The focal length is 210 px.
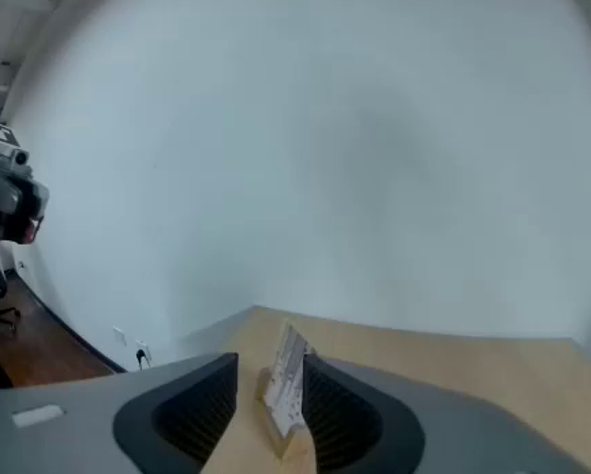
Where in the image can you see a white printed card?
[291, 373]

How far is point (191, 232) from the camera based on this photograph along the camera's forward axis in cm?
51.9

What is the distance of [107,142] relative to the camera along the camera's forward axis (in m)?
0.539

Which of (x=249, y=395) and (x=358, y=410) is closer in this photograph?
(x=358, y=410)

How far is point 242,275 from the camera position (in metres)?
0.503

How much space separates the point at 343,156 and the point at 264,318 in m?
0.391

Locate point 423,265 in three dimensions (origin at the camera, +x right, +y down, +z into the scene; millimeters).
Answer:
(265, 54, 395)

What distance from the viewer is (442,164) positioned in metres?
0.355

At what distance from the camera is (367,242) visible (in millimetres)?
416

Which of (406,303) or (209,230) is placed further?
(209,230)

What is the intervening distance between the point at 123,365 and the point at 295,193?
1.384 m

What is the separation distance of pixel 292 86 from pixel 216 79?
0.657 ft

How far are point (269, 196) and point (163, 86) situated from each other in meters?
0.471

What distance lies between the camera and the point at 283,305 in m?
0.488

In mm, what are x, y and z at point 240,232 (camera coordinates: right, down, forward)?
(-130, -11, 483)

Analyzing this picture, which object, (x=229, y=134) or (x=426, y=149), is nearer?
(x=426, y=149)

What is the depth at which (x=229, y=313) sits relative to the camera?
0.536m

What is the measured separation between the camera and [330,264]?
1.451 feet
